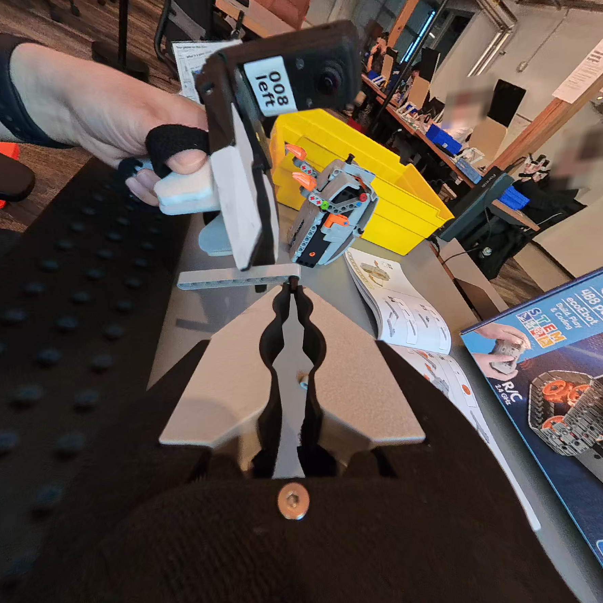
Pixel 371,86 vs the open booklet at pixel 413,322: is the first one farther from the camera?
Yes.

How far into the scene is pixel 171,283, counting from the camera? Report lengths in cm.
Roughly 22.3 cm.

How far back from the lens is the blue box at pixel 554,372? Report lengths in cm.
Roughly 30.0 cm.

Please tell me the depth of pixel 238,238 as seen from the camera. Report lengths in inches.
Roughly 5.5 in.

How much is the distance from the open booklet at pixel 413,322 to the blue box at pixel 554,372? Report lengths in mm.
Roughly 151 mm.

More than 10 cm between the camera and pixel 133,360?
Yes.

